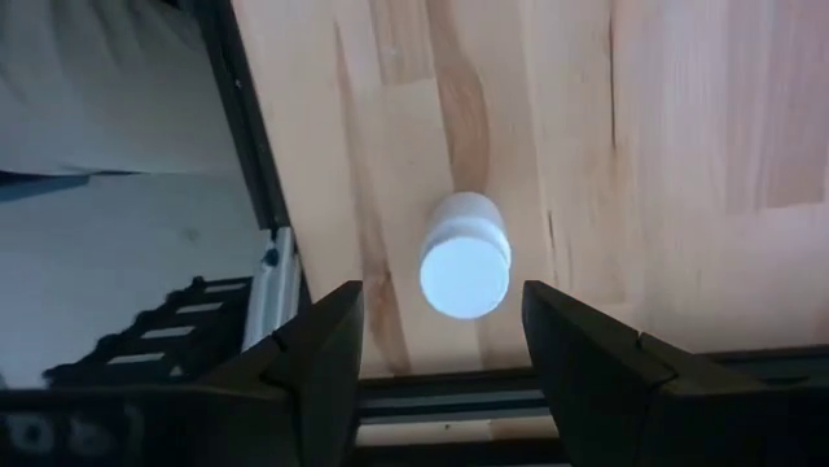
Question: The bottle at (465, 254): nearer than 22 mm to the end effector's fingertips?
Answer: No.

